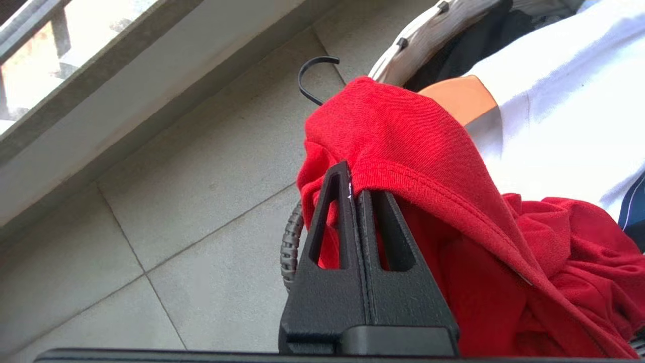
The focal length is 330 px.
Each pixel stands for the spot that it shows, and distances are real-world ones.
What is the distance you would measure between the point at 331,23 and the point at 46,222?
0.76m

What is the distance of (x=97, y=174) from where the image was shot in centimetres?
67.9

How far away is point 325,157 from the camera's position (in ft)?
0.51

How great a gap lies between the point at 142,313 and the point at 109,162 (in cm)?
34.5

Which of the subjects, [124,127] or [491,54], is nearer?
[491,54]

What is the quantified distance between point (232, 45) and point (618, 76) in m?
0.47

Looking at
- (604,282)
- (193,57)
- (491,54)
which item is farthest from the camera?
(193,57)

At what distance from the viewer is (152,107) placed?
1.824 ft

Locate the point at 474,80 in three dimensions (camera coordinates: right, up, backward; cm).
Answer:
(12.3, 8.4, -26.8)

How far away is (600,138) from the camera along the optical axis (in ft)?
0.81

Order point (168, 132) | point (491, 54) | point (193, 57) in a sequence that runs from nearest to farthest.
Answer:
1. point (491, 54)
2. point (193, 57)
3. point (168, 132)

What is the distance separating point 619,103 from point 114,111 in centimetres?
60.1

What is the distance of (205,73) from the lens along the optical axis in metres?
0.56

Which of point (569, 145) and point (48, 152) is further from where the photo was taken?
point (48, 152)

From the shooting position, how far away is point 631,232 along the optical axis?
0.23 metres

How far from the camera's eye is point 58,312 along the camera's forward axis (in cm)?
77.6

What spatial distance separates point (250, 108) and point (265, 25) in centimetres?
17.6

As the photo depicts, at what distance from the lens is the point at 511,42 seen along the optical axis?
0.30 m

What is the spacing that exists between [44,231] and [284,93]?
650 mm

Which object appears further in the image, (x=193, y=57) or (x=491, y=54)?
(x=193, y=57)

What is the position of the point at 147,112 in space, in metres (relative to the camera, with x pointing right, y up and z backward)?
(-0.300, 0.121, -0.565)

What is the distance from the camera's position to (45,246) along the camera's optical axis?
2.499ft

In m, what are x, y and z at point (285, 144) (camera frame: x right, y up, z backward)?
(-0.074, 0.076, -0.653)
